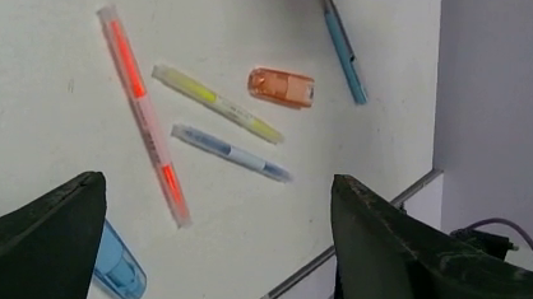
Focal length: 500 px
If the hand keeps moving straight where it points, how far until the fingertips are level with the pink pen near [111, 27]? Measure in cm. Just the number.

13.3

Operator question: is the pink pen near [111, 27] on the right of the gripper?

no

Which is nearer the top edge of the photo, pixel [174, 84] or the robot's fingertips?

pixel [174, 84]

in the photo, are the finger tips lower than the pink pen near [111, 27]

yes

